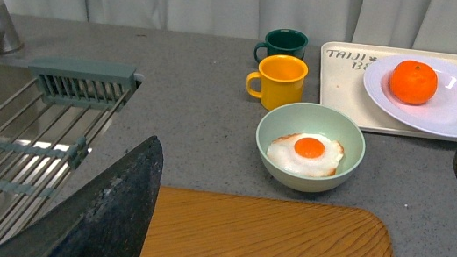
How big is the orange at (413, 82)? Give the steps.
True size ≈ 7.2 cm
Edges: (393, 72), (435, 93)
Apparent size = √((435 - 393)² + (93 - 72)²) = 47 px
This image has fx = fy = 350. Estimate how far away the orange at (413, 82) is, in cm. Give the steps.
Depth = focal length · true size / apparent size = 350 · 7.2 / 47 = 53.6 cm
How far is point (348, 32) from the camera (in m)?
0.752
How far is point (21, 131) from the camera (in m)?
0.572
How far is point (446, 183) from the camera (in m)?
0.455
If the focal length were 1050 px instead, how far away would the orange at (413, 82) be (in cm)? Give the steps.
Depth = focal length · true size / apparent size = 1050 · 7.2 / 47 = 160.9 cm
